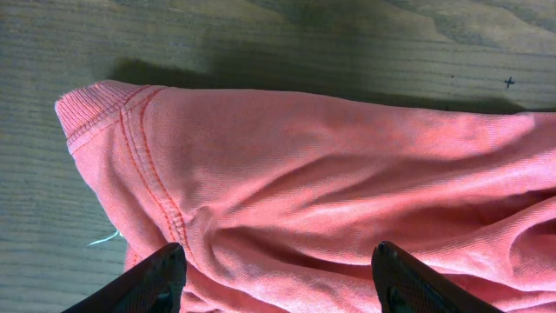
Q: How far does the camera sit from the fabric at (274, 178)?
A: 5.5 inches
